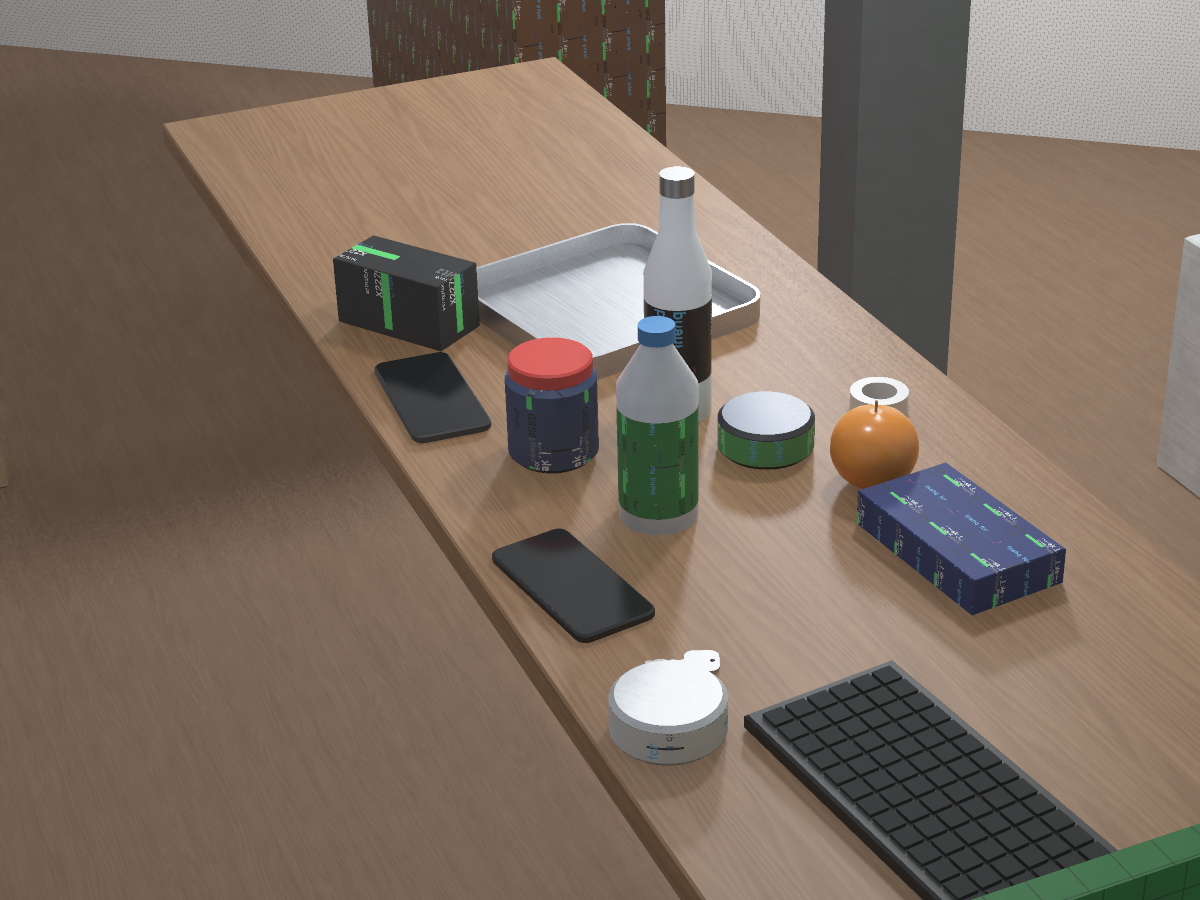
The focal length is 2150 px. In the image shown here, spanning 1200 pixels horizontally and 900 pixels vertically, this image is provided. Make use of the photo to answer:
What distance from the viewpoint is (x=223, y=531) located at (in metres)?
3.341

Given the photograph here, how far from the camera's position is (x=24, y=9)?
5.258 m

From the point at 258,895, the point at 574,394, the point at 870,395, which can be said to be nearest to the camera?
the point at 574,394

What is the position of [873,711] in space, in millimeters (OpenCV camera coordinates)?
(195, 186, 1528)

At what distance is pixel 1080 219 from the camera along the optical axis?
4271mm

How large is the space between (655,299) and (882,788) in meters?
0.567

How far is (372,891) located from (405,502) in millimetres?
906

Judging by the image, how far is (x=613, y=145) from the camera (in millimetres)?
2498

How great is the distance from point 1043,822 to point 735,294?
32.86 inches

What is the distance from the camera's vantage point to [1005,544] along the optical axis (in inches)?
66.25

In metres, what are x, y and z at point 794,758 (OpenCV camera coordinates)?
(0.135, 0.214, 1.489)

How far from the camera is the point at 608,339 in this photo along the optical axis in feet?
6.781

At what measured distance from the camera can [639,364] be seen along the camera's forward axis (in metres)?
1.711

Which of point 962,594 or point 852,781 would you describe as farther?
point 962,594

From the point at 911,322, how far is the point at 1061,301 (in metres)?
0.812

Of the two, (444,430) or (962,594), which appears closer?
(962,594)

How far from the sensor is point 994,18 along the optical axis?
455.2 cm
